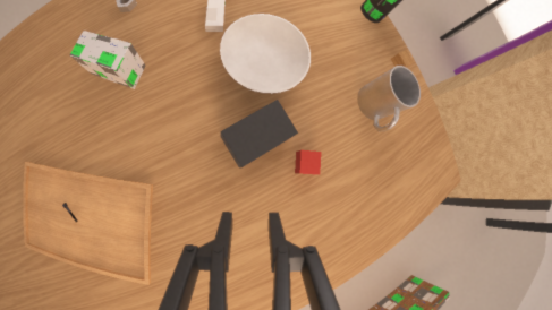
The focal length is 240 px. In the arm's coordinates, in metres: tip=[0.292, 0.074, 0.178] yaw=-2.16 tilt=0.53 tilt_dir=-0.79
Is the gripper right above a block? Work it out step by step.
Block: pixel (307, 162)
Spot straight below the gripper: (233, 191)
Error right in the picture ≈ 0.117 m
Error up in the picture ≈ 0.048 m
Picture right, in the arm's axes = (cos(yaw), sin(yaw)) = (cos(-2.16), sin(-2.16)) = (-0.556, -0.831)
Picture up, in the arm's axes = (-sin(yaw), cos(yaw)) = (0.831, -0.556)
Move = error right · picture right + error up · picture up = 0.117 · (-0.556, -0.831) + 0.048 · (0.831, -0.556) = (-0.025, -0.124) m
Target = tip + move = (0.292, 0.074) + (-0.025, -0.124) = (0.267, -0.050) m
Length of the move = √((-0.025)² + (-0.124)²) = 0.126 m
Lined up (within 0.02 m)? 0.126 ≥ 0.02, so no
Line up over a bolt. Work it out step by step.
Bolt: pixel (66, 206)
Spot straight below the gripper: (233, 191)
Error right in the picture ≈ -0.309 m
Error up in the picture ≈ -0.048 m
Picture right, in the arm's axes = (cos(yaw), sin(yaw)) = (cos(-2.16), sin(-2.16)) = (-0.556, -0.831)
Picture up, in the arm's axes = (-sin(yaw), cos(yaw)) = (0.831, -0.556)
Move = error right · picture right + error up · picture up = -0.309 · (-0.556, -0.831) + (-0.048) · (0.831, -0.556) = (0.132, 0.283) m
Target = tip + move = (0.292, 0.074) + (0.132, 0.283) = (0.424, 0.357) m
Length of the move = √(0.132² + 0.283²) = 0.312 m
Lined up already (within 0.02 m)? 0.312 ≥ 0.02, so no
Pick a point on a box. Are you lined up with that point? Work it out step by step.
Box: pixel (257, 134)
Spot straight below the gripper: (233, 191)
Error right in the picture ≈ 0.031 m
Error up in the picture ≈ 0.087 m
Picture right, in the arm's axes = (cos(yaw), sin(yaw)) = (cos(-2.16), sin(-2.16)) = (-0.556, -0.831)
Picture up, in the arm's axes = (-sin(yaw), cos(yaw)) = (0.831, -0.556)
Move = error right · picture right + error up · picture up = 0.031 · (-0.556, -0.831) + 0.087 · (0.831, -0.556) = (0.055, -0.074) m
Target = tip + move = (0.292, 0.074) + (0.055, -0.074) = (0.347, 0.000) m
Length of the move = √(0.055² + (-0.074)²) = 0.092 m
Lined up (within 0.02 m)? 0.092 ≥ 0.02, so no
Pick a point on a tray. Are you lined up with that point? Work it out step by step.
Tray: pixel (99, 226)
Spot straight below the gripper: (233, 191)
Error right in the picture ≈ -0.239 m
Error up in the picture ≈ -0.077 m
Picture right, in the arm's axes = (cos(yaw), sin(yaw)) = (cos(-2.16), sin(-2.16)) = (-0.556, -0.831)
Picture up, in the arm's axes = (-sin(yaw), cos(yaw)) = (0.831, -0.556)
Move = error right · picture right + error up · picture up = -0.239 · (-0.556, -0.831) + (-0.077) · (0.831, -0.556) = (0.069, 0.241) m
Target = tip + move = (0.292, 0.074) + (0.069, 0.241) = (0.361, 0.315) m
Length of the move = √(0.069² + 0.241²) = 0.251 m
Lined up (within 0.02 m)? 0.251 ≥ 0.02, so no
